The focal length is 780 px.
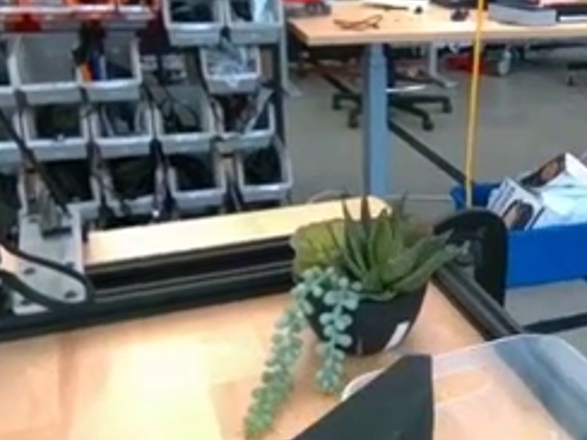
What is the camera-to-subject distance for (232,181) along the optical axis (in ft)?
7.698

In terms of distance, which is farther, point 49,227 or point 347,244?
point 49,227

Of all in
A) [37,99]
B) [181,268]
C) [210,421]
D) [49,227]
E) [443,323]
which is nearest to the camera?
[210,421]

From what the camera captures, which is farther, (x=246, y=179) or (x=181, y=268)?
(x=246, y=179)

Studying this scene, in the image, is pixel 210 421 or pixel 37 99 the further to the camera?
pixel 37 99

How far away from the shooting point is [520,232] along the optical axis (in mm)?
2281

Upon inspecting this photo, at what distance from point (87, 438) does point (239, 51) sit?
5.949ft

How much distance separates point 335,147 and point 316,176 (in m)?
0.348

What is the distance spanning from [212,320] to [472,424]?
0.245 meters

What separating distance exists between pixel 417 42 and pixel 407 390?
2241 mm

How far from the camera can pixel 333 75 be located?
4196mm

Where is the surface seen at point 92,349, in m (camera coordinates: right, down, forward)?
(-0.143, 0.097, 0.612)

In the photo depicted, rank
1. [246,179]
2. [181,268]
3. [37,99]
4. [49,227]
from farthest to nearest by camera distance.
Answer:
[246,179] → [37,99] → [49,227] → [181,268]

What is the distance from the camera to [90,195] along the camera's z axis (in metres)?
2.286

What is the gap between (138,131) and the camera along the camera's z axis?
227.9cm

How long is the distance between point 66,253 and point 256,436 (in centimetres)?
28.4

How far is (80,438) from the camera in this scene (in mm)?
516

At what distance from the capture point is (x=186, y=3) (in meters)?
2.178

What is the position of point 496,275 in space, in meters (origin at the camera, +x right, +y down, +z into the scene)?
(0.185, 0.050, 0.689)

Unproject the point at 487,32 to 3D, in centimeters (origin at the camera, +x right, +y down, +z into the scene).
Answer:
(57.9, -56.1, 228.4)

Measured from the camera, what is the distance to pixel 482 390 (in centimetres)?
44.9

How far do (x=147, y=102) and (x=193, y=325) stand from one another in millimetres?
1704

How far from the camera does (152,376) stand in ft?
1.886
